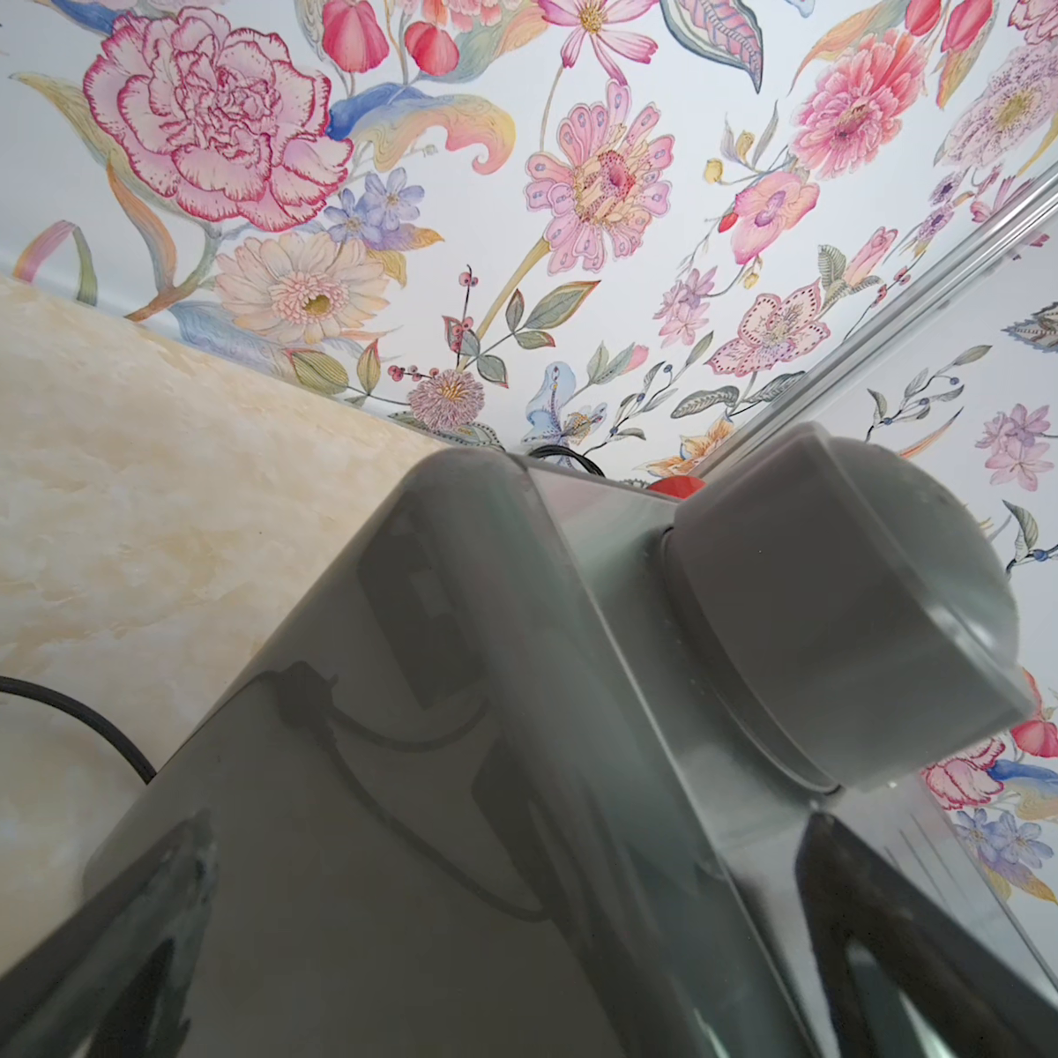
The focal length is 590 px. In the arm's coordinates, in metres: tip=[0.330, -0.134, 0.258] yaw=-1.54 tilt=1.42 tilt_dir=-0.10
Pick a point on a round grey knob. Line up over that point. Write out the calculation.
Round grey knob: pixel (802, 531)
Where the gripper would land: (510, 851)
Error right in the picture ≈ 0.037 m
Error up in the picture ≈ 0.053 m
Picture right, in the arm's axes = (cos(yaw), sin(yaw)) = (cos(-1.54), sin(-1.54)) = (0.031, -1.000)
Picture up, in the arm's axes = (-sin(yaw), cos(yaw)) = (1.000, 0.031)
Move = error right * picture right + error up * picture up = 0.037 * (0.031, -1.000) + 0.053 * (1.000, 0.031) = (0.054, -0.035) m
Target = tip + move = (0.330, -0.134) + (0.054, -0.035) = (0.384, -0.169) m
Distance to move = sqrt(0.054^2 + (-0.035)^2) = 0.064 m
Lined up to begin with (within 0.02 m)? 0.064 >= 0.02, so no
